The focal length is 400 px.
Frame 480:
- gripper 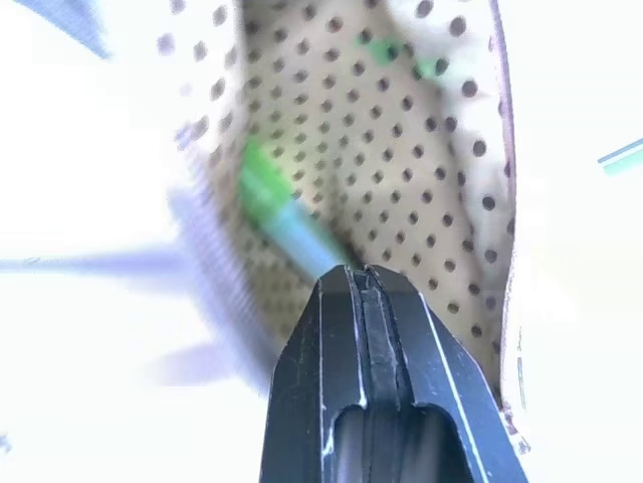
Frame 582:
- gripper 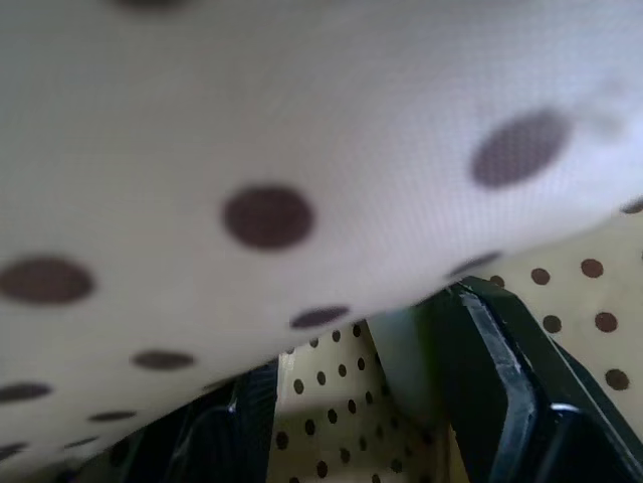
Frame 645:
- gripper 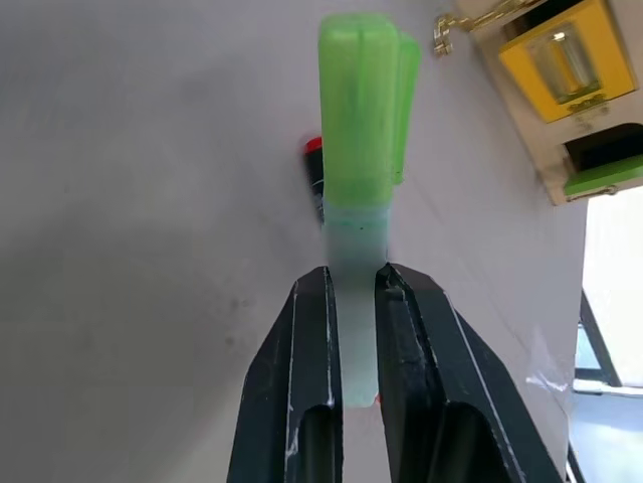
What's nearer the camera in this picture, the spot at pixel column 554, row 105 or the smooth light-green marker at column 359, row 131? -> The smooth light-green marker at column 359, row 131
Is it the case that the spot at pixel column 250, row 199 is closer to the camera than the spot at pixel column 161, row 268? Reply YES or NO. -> NO
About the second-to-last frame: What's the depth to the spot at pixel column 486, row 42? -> 3.7 centimeters
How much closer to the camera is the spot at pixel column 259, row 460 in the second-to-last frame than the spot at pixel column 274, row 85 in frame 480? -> 3.0 centimeters
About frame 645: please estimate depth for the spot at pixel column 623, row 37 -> 30.7 centimeters
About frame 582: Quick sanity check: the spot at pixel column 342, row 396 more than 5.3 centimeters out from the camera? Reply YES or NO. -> YES
